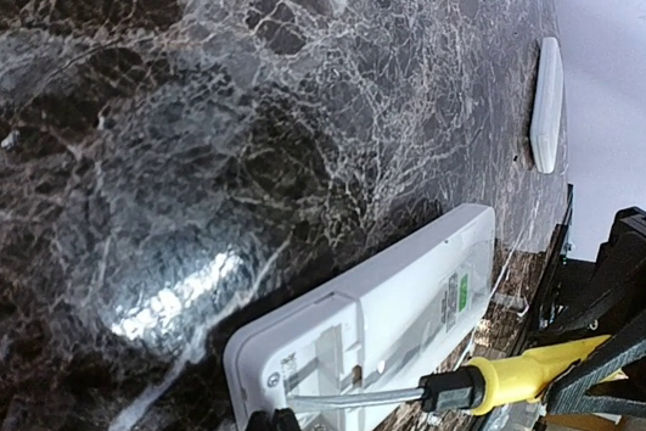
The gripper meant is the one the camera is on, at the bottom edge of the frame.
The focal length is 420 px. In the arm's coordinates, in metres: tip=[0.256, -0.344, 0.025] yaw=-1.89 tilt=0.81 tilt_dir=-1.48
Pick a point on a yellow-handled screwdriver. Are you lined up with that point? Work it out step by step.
Yellow-handled screwdriver: at (483, 385)
Where the gripper would land if lowered straight down: (238, 405)
Error right in the picture ≈ 0.058 m
Error up in the picture ≈ -0.005 m (measured in the arm's xy plane; from this camera angle, the point appears above the landing spot)
Picture right, in the arm's axes = (cos(yaw), sin(yaw)) = (cos(-1.89), sin(-1.89)) = (-0.314, -0.949)
Picture up, in the arm's axes = (-sin(yaw), cos(yaw)) = (0.949, -0.314)
Move = error right × picture right + error up × picture up = 0.058 × (-0.314, -0.949) + (-0.005) × (0.949, -0.314) = (-0.023, -0.053) m
New position = tip + move = (0.256, -0.344) + (-0.023, -0.053) = (0.233, -0.397) m
Distance to move = √((-0.023)² + (-0.053)²) = 0.058 m
Lined up (within 0.02 m)? 0.058 ≥ 0.02, so no
